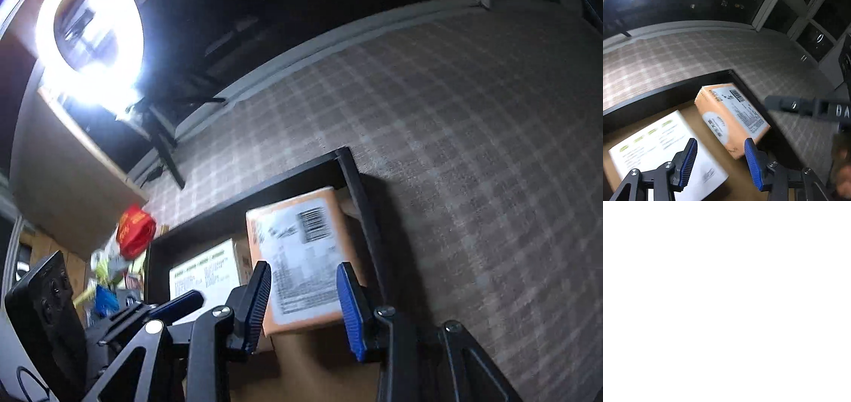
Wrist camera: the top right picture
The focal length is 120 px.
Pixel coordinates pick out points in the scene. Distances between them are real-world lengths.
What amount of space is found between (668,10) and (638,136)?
17.59 inches

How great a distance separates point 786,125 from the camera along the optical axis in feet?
0.956

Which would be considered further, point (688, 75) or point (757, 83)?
point (757, 83)

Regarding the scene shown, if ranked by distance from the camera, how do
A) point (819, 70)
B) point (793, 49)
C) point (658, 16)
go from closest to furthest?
1. point (658, 16)
2. point (793, 49)
3. point (819, 70)

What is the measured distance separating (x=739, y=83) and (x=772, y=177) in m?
0.195

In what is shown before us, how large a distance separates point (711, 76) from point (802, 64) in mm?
740

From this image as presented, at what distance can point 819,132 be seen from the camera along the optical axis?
1.128 ft

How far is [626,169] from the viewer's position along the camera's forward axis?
0.301ft

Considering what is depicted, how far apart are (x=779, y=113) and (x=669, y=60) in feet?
1.042

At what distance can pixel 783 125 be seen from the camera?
0.941ft

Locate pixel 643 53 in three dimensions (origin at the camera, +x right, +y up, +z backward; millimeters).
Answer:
(-228, 137, -264)

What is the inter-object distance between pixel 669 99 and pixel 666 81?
0.066m

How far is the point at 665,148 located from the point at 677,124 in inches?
1.52

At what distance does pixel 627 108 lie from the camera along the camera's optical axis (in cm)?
14.4

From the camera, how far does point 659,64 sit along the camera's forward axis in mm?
260

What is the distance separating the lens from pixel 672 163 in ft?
0.227

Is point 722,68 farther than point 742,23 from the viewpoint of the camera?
No

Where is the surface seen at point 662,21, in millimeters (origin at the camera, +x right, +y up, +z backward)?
(-240, 307, -344)

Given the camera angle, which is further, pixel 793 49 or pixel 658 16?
pixel 793 49

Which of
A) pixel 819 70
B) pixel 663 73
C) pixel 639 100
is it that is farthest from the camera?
pixel 819 70

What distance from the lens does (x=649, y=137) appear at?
0.427 feet

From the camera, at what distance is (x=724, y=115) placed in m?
0.158

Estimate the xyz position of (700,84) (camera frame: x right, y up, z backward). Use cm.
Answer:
(-5.0, 3.1, -22.7)
